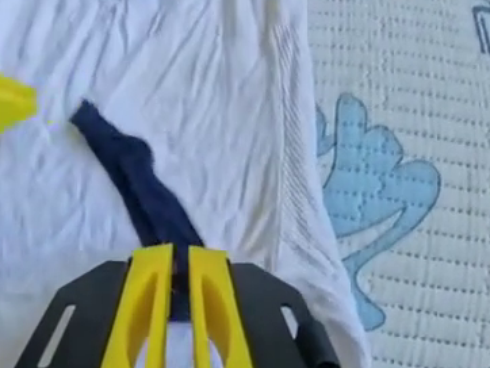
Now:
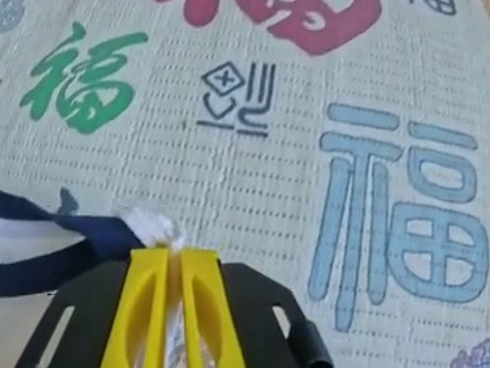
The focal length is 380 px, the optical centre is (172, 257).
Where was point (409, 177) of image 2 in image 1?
out of view
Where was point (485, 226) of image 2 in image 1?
out of view
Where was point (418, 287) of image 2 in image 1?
out of view
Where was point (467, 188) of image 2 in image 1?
out of view
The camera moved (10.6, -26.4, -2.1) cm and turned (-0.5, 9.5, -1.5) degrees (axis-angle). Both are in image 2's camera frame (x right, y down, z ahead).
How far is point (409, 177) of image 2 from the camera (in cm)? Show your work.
Same point in image 1: out of view, so can't triangulate
Depth by eye ~ 23.3 cm
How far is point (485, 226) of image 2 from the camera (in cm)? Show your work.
Same point in image 1: out of view, so can't triangulate
Depth by eye ~ 21.9 cm
